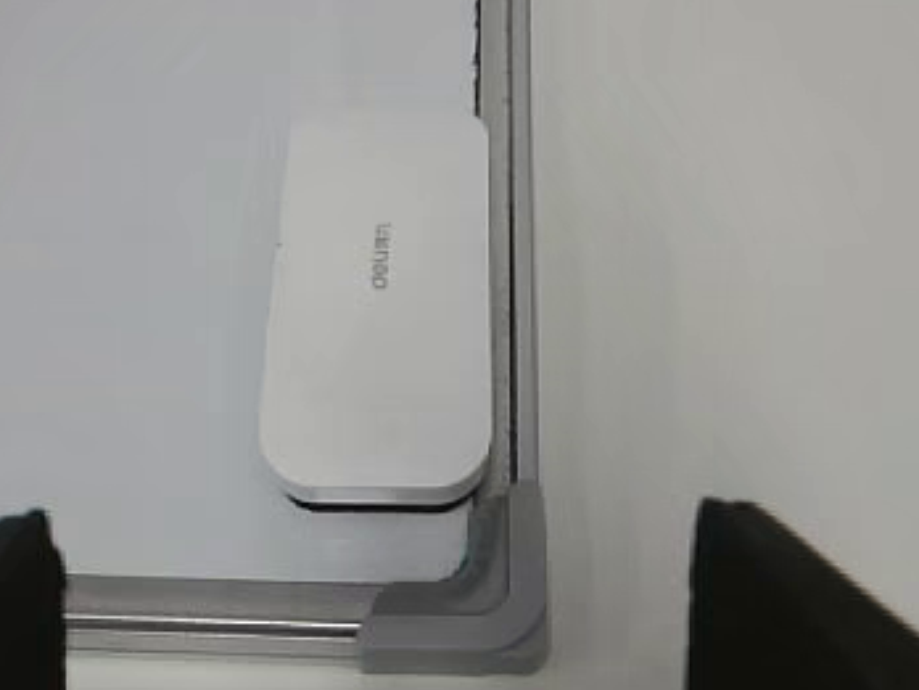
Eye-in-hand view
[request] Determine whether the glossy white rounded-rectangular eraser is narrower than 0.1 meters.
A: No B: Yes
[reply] B: Yes
